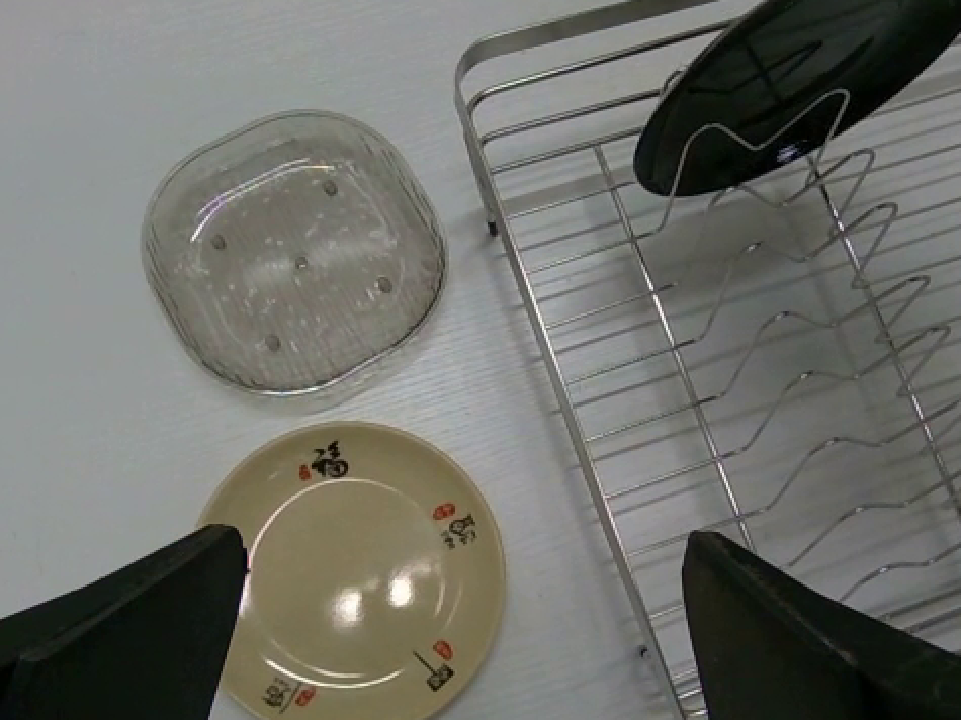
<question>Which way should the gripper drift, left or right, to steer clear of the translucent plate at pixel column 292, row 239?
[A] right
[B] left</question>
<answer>A</answer>
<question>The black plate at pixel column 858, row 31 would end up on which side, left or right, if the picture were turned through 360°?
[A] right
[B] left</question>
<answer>A</answer>
